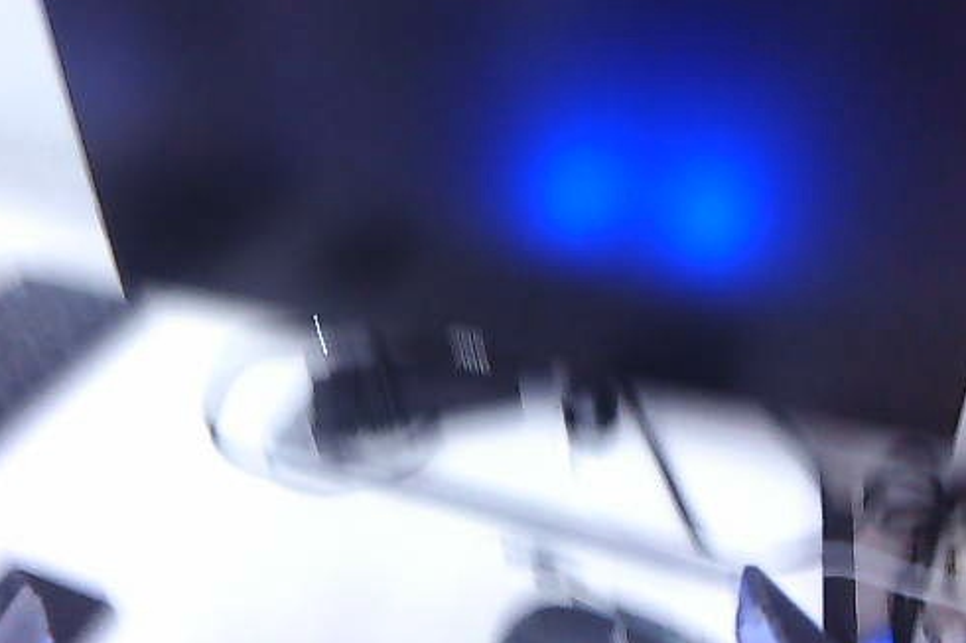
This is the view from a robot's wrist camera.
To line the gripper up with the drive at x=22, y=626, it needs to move 3.6 cm left.
